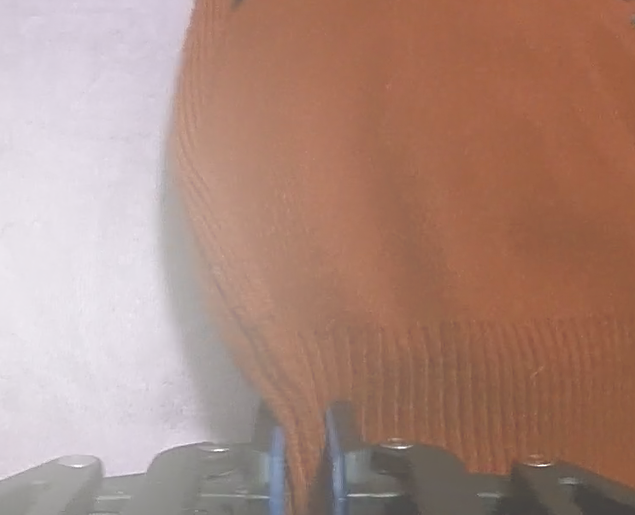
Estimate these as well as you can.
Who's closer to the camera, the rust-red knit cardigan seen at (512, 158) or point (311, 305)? point (311, 305)
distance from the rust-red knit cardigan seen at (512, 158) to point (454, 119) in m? 0.024m
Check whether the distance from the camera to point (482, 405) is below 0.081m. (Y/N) N
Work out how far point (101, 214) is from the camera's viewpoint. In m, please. 0.178m
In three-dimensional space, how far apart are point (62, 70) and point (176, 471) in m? 0.156m
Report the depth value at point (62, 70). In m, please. 0.196m
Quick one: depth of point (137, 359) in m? 0.165m
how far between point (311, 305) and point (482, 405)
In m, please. 0.054m
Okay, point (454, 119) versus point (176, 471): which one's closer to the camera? point (176, 471)
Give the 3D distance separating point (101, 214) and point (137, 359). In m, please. 0.045m
